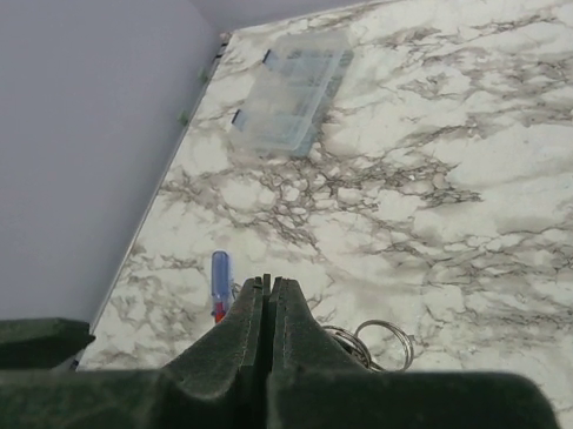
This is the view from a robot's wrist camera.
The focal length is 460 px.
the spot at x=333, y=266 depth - 56.6 cm
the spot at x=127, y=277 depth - 76.8 cm
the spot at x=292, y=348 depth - 8.7 cm
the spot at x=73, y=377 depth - 3.3 cm
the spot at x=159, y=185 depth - 83.2 cm
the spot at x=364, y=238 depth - 56.1 cm
